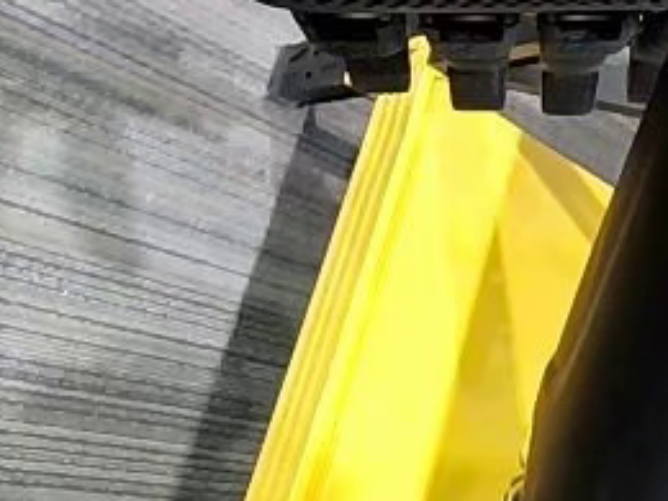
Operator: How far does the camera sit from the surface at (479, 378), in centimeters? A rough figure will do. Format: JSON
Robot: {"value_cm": 49}
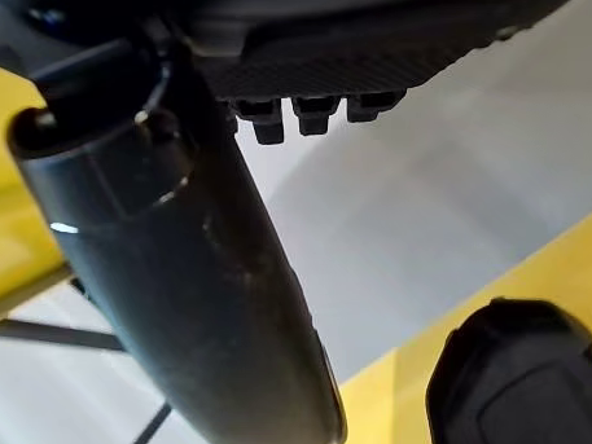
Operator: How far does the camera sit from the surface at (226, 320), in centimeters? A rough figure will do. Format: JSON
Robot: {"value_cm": 6}
